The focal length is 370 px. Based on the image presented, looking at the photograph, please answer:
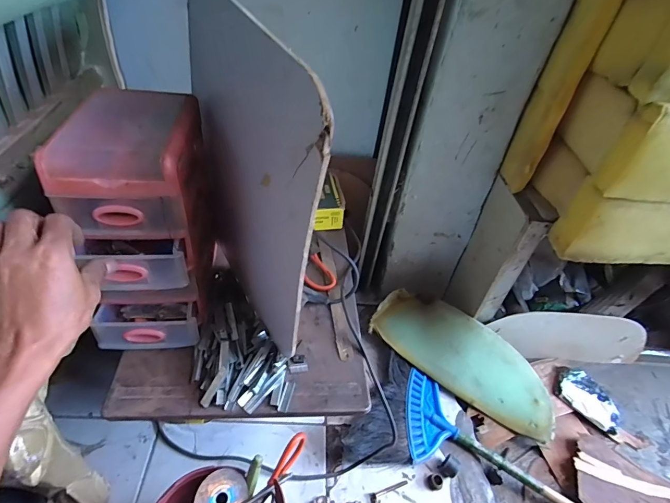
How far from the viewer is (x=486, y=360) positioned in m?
0.785

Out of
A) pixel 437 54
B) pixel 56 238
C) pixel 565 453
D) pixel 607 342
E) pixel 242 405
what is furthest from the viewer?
pixel 607 342

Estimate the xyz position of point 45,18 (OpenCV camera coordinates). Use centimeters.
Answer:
(-37.5, -30.1, 48.0)

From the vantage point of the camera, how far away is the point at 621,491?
69.3 cm

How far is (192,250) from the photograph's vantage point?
471 millimetres

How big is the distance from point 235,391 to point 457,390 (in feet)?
1.599

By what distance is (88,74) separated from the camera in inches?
22.74

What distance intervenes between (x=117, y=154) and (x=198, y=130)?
0.478 ft

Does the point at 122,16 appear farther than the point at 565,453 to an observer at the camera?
No

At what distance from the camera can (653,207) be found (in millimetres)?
542

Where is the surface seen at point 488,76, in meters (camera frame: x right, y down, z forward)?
(0.247, -0.280, 0.603)

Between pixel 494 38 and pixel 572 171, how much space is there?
242 millimetres

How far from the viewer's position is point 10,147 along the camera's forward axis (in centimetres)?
42.1

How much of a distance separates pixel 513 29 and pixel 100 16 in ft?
2.071

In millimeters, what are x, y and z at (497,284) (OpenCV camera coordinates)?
(314, 64, 726)

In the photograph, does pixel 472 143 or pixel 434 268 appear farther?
pixel 434 268

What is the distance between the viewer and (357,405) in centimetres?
49.2

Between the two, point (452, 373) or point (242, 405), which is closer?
point (242, 405)

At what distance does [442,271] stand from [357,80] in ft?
1.533

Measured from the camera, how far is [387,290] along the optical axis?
91.8 cm

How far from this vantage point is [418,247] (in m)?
0.832

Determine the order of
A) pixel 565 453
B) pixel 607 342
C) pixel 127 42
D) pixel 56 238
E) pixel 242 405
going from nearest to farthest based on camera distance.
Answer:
pixel 56 238, pixel 242 405, pixel 127 42, pixel 565 453, pixel 607 342

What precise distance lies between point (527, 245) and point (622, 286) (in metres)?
0.460
